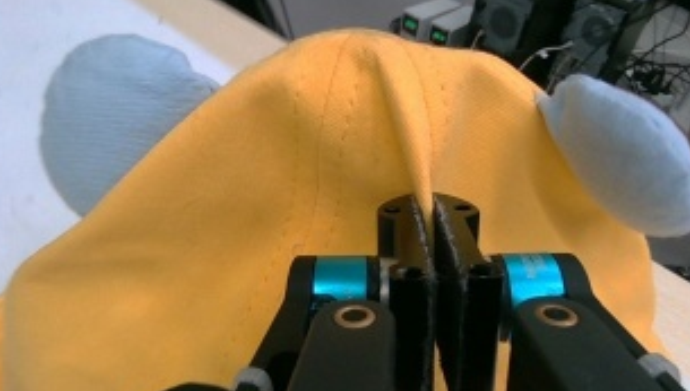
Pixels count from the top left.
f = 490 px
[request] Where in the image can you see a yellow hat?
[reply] 265,222
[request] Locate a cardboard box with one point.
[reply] I don't see any cardboard box in this image.
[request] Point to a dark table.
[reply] This image doesn't seem to have a dark table in it.
